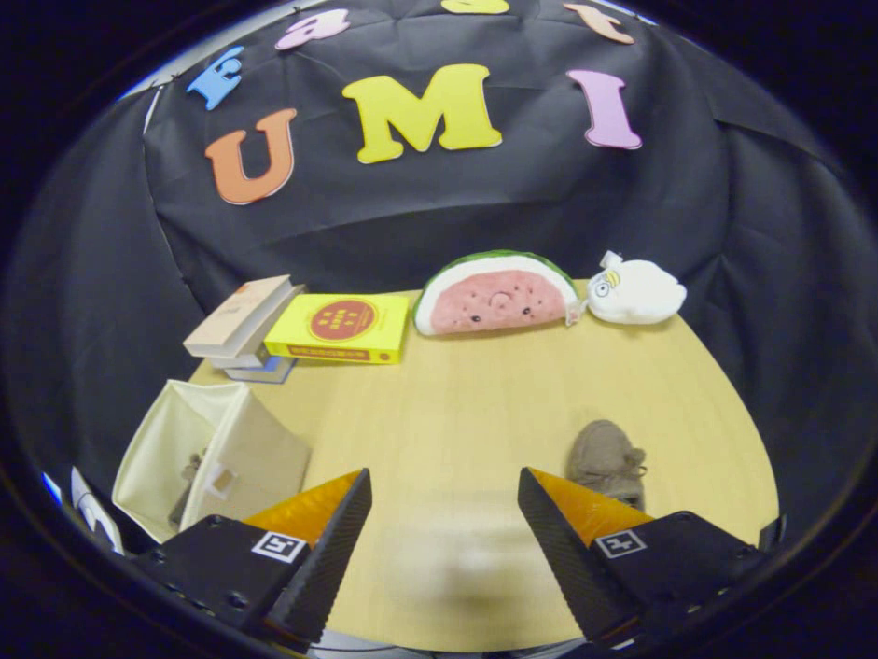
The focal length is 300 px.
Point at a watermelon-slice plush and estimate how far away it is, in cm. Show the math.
Location: (500, 290)
Opposite edges: (420, 296), (572, 283)
Apparent size = sqrt((572 - 420)^2 + (296 - 283)^2) = 153 px
Physical size ≈ 28.3 cm
Depth = focal length * physical size / apparent size = 300 * 28.3 / 153 = 55.5 cm
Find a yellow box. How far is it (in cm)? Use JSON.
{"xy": [342, 328], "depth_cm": 54.0}
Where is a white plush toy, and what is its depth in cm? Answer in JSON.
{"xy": [633, 292], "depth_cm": 47.1}
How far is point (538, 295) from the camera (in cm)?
51.3
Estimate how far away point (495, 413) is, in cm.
41.3
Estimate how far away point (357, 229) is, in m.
0.733
